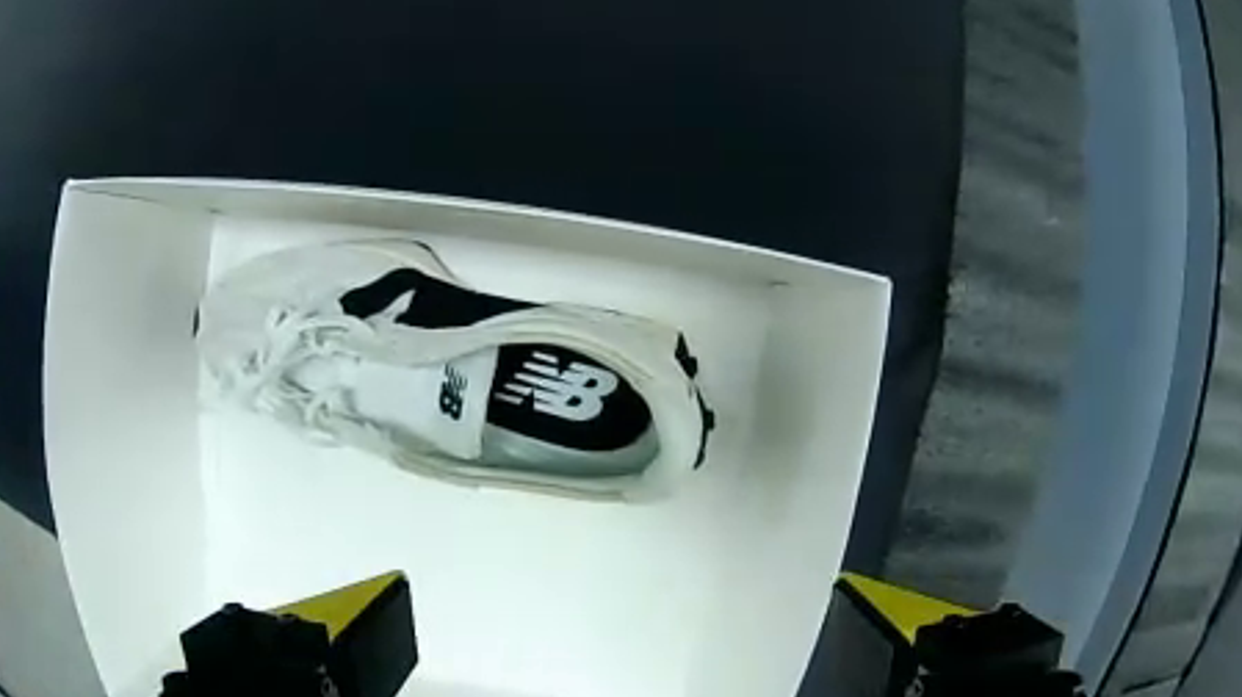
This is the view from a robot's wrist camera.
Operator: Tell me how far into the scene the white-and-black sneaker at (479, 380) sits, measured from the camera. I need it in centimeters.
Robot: 24.7 centimeters, roughly.
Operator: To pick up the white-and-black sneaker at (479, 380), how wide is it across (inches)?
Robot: roughly 3.4 inches
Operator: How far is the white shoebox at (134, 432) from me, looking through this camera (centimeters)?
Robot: The depth is 25.9 centimeters.
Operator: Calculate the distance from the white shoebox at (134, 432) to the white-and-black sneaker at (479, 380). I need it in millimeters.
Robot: They're about 237 millimeters apart.
